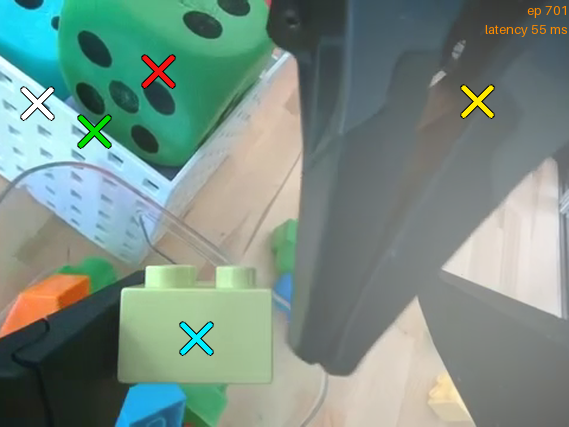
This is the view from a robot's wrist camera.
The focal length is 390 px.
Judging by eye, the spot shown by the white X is seven inches from the camera.
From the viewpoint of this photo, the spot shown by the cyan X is three inches away.
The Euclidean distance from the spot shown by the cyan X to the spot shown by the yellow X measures three inches.
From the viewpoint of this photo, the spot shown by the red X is six inches away.
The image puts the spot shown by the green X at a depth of six inches.
